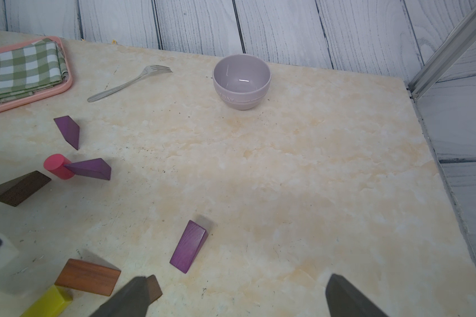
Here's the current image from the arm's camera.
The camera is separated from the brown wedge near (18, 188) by 28.6 centimetres.
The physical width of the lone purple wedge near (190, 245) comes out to 3.1 centimetres.
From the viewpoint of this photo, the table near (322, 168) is 34.1 centimetres away.
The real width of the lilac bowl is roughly 11.4 centimetres.
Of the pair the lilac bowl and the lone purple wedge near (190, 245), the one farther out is the lilac bowl.
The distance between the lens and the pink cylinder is 29.8 centimetres.
